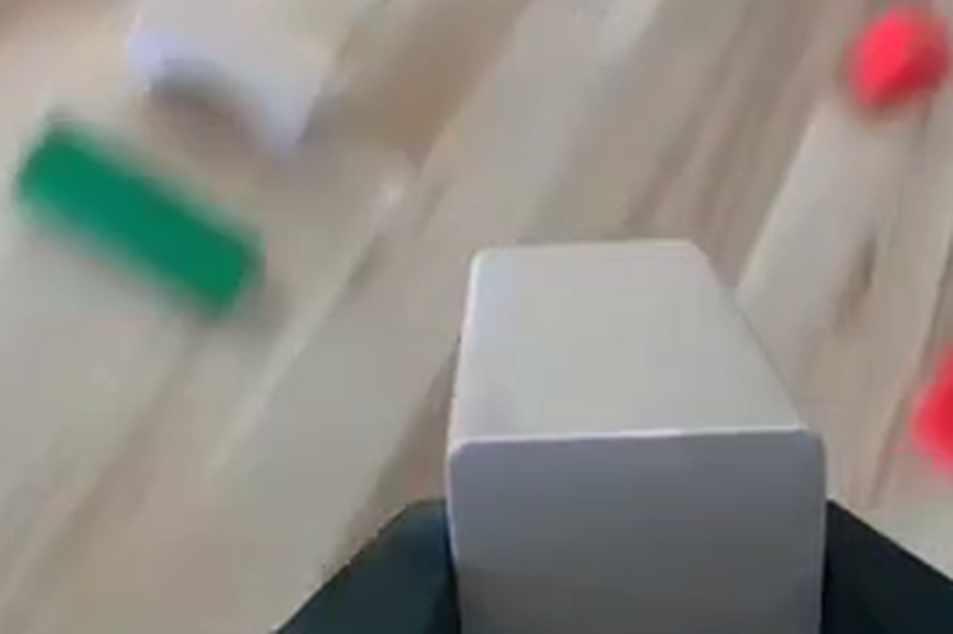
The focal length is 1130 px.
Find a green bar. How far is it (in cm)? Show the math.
Location: (81, 185)
Edges: (33, 153), (248, 287)
Span in the image = √((248 − 33)² + (287 − 153)²) = 253 px
Real span ≈ 7.5 cm
Depth = focal length × real span ÷ span in the image = 1130 × 7.5 ÷ 253 = 33.5 cm
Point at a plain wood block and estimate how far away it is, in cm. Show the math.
Location: (635, 455)
Edges: (448, 497), (823, 497)
Span in the image = 823 − 448 = 375 px
Real span ≈ 3.0 cm
Depth = focal length × real span ÷ span in the image = 1130 × 3.0 ÷ 375 = 9.0 cm
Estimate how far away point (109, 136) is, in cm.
36.6
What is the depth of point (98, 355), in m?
0.343
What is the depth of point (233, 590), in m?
0.338
